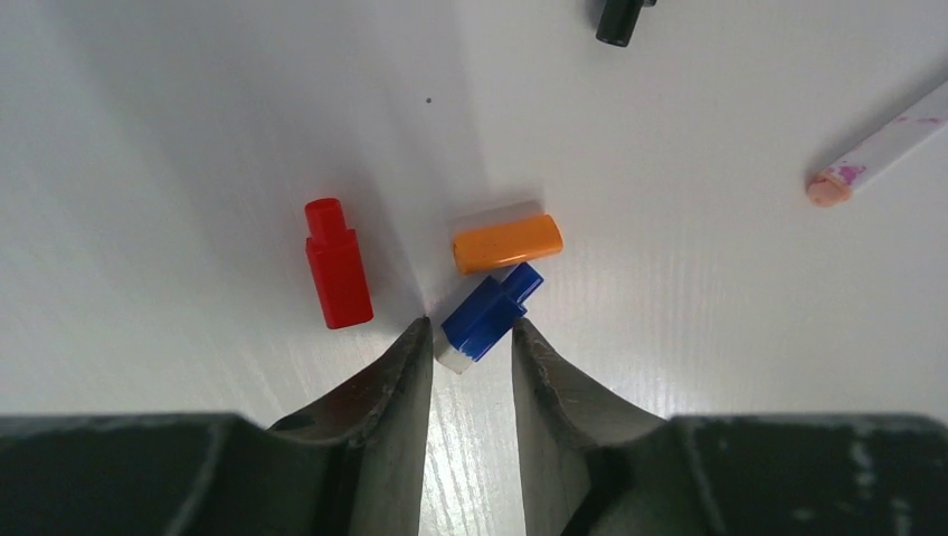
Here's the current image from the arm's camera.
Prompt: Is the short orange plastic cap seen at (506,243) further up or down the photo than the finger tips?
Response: up

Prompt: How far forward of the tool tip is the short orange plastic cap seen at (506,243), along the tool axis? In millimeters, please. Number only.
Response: 11

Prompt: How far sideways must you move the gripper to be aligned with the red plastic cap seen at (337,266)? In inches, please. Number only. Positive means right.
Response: -1.3

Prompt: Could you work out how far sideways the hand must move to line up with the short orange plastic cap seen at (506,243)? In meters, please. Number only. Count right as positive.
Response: 0.010

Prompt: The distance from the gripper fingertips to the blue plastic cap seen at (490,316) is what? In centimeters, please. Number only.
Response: 0.8

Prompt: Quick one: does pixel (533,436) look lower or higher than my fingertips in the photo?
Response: lower

